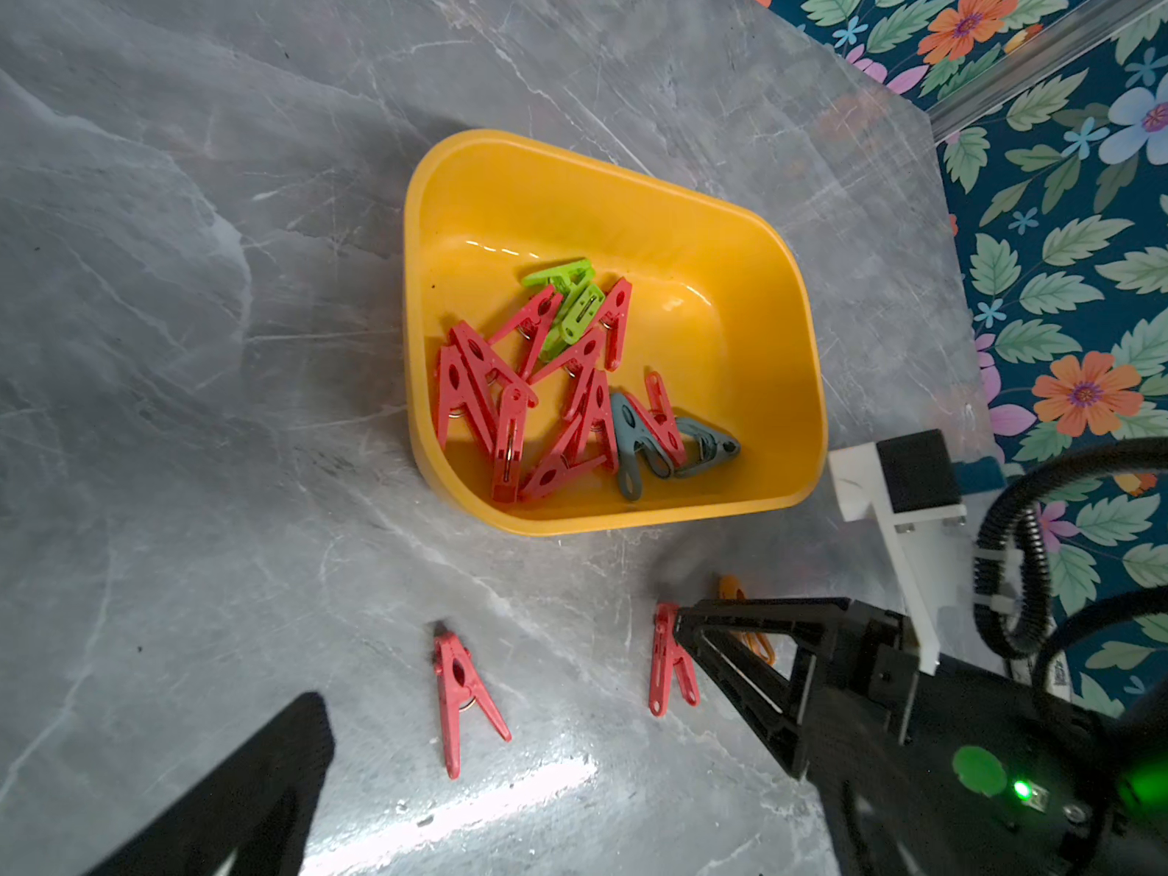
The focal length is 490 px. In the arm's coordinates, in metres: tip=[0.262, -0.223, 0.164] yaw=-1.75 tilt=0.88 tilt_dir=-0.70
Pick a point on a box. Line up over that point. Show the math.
Box: at (584, 170)
Spot straight below the gripper: (406, 638)
Gap right in the image ≈ 0.049 m
Gap up in the image ≈ 0.201 m
Image right, in the arm's axes = (cos(yaw), sin(yaw)) = (cos(-1.75), sin(-1.75)) = (-0.178, -0.984)
Image up, in the arm's axes = (-sin(yaw), cos(yaw)) = (0.984, -0.178)
Move = gap right × image right + gap up × image up = 0.049 × (-0.178, -0.984) + 0.201 × (0.984, -0.178) = (0.189, -0.084) m
Goal = tip + move = (0.262, -0.223) + (0.189, -0.084) = (0.451, -0.307) m
Distance to move = √(0.189² + (-0.084)²) = 0.207 m
Already lined up (within 0.02 m)? 0.207 ≥ 0.02, so no
